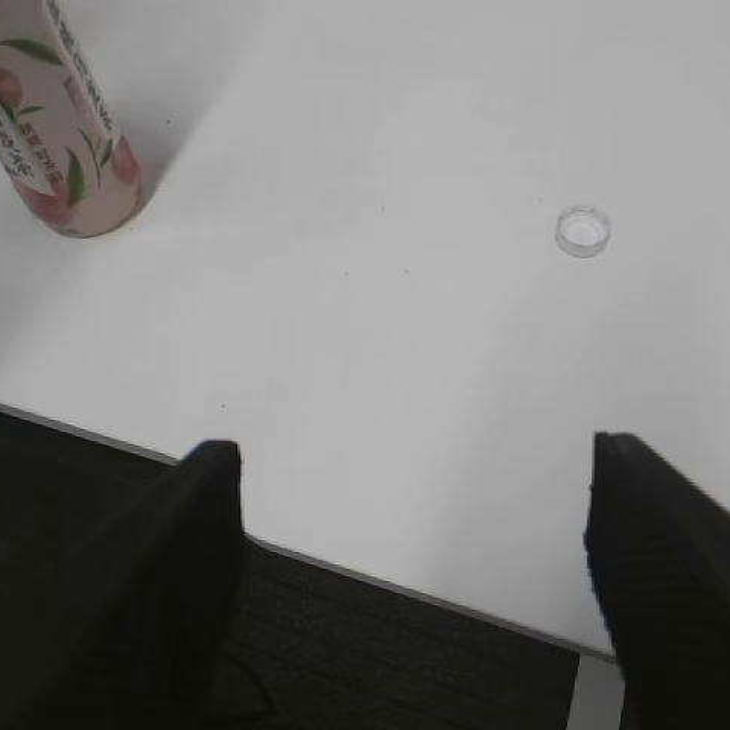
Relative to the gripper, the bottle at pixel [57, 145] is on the left.
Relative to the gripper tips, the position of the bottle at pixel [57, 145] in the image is higher.
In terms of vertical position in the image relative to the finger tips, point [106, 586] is further down.
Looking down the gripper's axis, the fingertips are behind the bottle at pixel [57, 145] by 0.285 m.
